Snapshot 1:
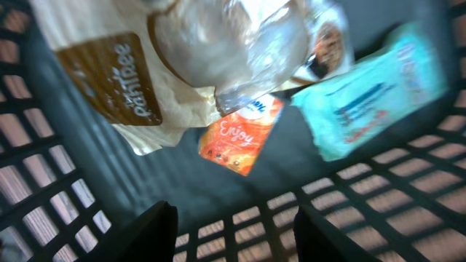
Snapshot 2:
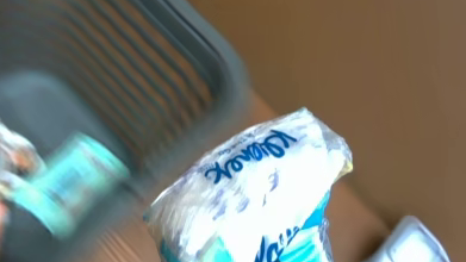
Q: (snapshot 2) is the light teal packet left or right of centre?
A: Left
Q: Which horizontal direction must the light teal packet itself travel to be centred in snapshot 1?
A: Left
